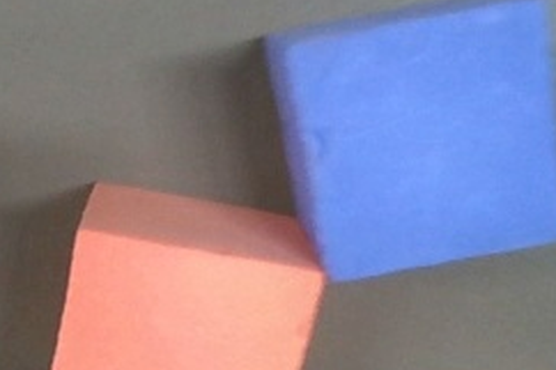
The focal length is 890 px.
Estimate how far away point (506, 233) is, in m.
0.215
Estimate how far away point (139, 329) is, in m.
0.219
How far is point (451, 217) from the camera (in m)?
0.213
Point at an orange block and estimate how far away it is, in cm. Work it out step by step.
Position in the image: (191, 295)
Endpoints: (64, 311), (303, 357)
Span in the image = √((303 - 64)² + (357 - 311)²) = 243 px
Physical span ≈ 6.0 cm
Distance = focal length · physical span / span in the image = 890 · 6.0 / 243 = 22.0 cm
